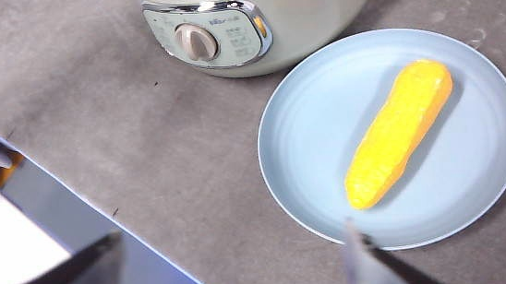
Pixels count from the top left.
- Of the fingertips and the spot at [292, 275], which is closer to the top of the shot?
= the fingertips
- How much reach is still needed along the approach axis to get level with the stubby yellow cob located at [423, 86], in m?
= 0.20
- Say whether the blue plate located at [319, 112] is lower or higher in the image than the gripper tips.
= higher
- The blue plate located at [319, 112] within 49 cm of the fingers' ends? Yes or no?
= yes
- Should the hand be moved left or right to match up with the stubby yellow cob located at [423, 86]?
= right
